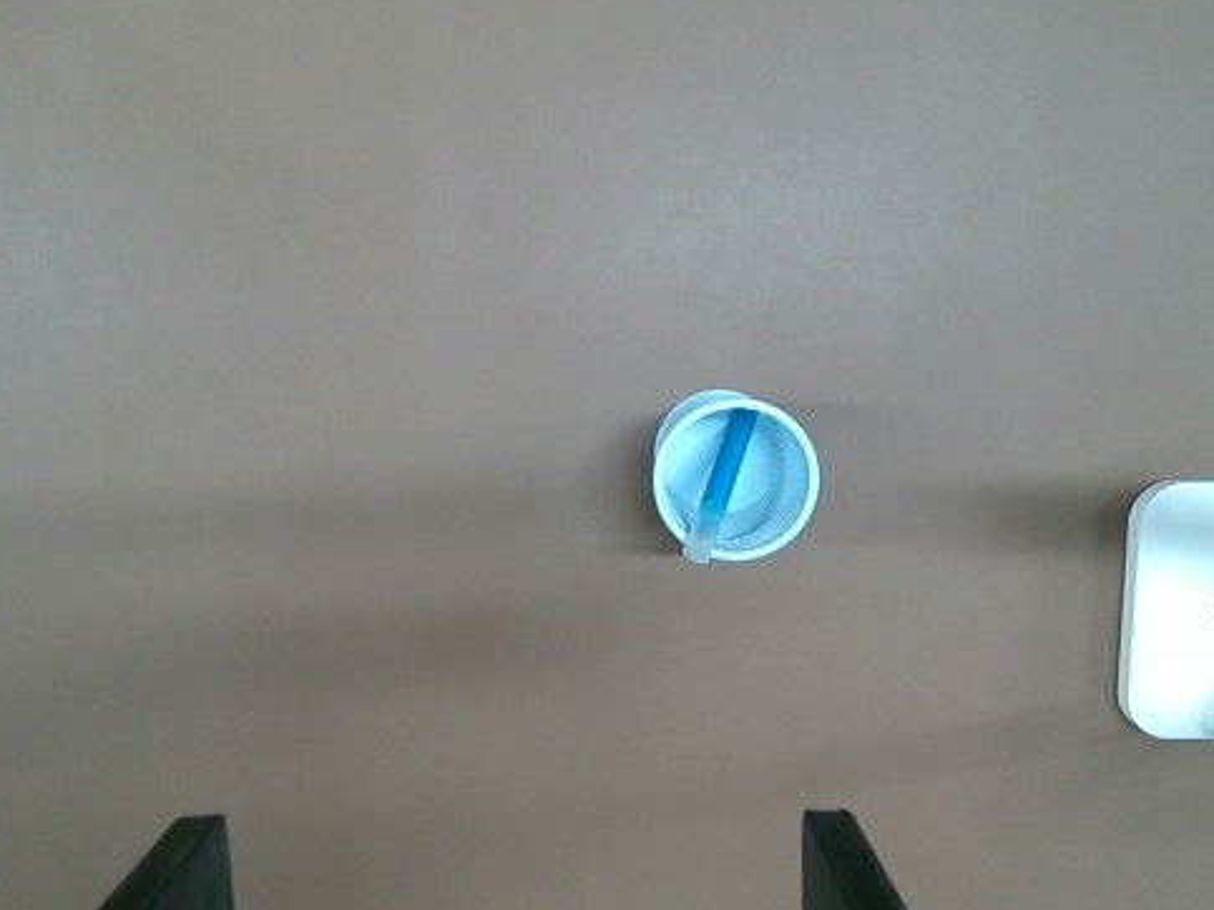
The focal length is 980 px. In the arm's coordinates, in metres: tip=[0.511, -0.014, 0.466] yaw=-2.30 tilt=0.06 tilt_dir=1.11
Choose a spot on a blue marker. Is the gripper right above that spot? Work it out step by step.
Blue marker: at (727, 473)
Where the gripper would land: (602, 469)
Gap right in the image ≈ 0.077 m
Gap up in the image ≈ 0.002 m
Image right, in the arm's axes = (cos(yaw), sin(yaw)) = (cos(-2.30), sin(-2.30)) = (-0.666, -0.746)
Image up, in the arm's axes = (-sin(yaw), cos(yaw)) = (0.746, -0.666)
Move = gap right * image right + gap up * image up = 0.077 * (-0.666, -0.746) + 0.002 * (0.746, -0.666) = (-0.050, -0.059) m
New position = tip + move = (0.511, -0.014) + (-0.050, -0.059) = (0.461, -0.073) m
Distance to move = sqrt((-0.050)^2 + (-0.059)^2) = 0.077 m
Lined up (within 0.02 m)? 0.077 >= 0.02, so no
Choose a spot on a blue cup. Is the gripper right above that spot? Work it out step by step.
Blue cup: at (790, 488)
Where the gripper would land: (602, 469)
Gap right in the image ≈ 0.111 m
Gap up in the image ≈ -0.004 m
Image right, in the arm's axes = (cos(yaw), sin(yaw)) = (cos(-2.30), sin(-2.30)) = (-0.666, -0.746)
Image up, in the arm's axes = (-sin(yaw), cos(yaw)) = (0.746, -0.666)
Move = gap right * image right + gap up * image up = 0.111 * (-0.666, -0.746) + (-0.004) * (0.746, -0.666) = (-0.077, -0.080) m
New position = tip + move = (0.511, -0.014) + (-0.077, -0.080) = (0.434, -0.094) m
Distance to move = sqrt((-0.077)^2 + (-0.080)^2) = 0.111 m
Lined up (within 0.02 m)? 0.111 >= 0.02, so no
